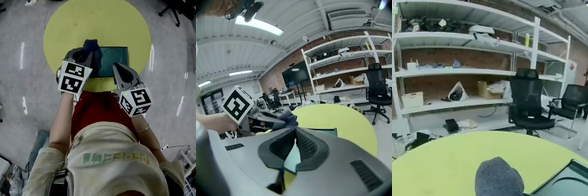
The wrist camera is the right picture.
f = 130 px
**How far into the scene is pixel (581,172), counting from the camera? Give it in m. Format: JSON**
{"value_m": 0.16}

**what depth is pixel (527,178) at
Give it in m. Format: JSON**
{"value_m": 0.25}

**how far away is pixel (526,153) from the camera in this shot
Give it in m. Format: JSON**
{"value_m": 0.36}

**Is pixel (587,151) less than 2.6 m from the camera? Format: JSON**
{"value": true}

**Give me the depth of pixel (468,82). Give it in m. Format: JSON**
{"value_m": 2.44}

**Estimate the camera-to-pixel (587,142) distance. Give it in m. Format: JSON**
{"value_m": 1.84}

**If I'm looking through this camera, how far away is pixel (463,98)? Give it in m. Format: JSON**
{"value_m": 1.84}

